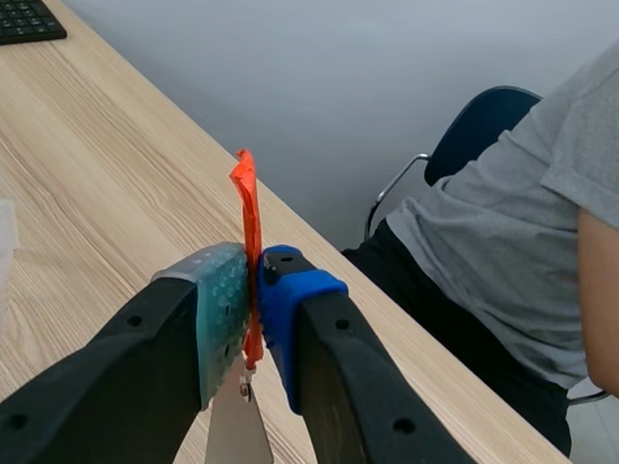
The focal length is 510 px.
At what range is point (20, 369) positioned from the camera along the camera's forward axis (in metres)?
0.39

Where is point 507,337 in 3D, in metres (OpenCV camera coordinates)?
(0.285, 0.153, 0.732)

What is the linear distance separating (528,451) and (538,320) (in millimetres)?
294

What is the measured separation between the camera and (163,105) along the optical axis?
2.247 ft

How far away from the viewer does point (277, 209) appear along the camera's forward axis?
604 millimetres

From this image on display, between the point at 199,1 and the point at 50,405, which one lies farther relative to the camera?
the point at 199,1

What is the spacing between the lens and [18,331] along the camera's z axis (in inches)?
16.14

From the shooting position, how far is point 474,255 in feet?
2.43

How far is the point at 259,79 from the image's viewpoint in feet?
3.04

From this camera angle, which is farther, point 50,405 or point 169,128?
point 169,128

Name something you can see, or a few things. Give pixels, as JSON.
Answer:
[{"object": "sheet", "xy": [237, 454]}]

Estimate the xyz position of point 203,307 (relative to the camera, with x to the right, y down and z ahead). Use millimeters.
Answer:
(-22, 15, 103)

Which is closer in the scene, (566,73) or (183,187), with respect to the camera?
(183,187)

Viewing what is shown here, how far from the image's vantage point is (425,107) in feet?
3.22

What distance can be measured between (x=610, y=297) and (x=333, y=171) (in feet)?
2.08

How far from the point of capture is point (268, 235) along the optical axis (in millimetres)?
568

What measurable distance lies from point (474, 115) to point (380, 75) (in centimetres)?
18.3

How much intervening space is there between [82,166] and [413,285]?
0.50 metres
